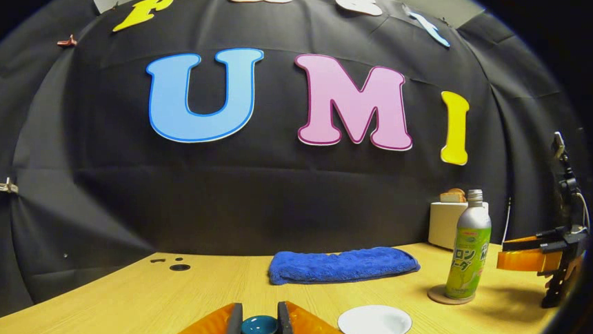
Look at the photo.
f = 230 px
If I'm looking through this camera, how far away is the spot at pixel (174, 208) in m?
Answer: 0.546
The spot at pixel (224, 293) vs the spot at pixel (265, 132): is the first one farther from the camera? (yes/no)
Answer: No.
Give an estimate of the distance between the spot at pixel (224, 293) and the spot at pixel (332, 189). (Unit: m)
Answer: 0.427
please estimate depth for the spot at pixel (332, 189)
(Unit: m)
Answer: 0.637
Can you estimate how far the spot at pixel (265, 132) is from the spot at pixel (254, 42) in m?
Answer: 0.338
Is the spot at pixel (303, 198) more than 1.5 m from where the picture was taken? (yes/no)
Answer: No.
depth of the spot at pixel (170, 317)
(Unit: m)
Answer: 0.209
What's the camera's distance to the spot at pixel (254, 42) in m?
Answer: 0.579
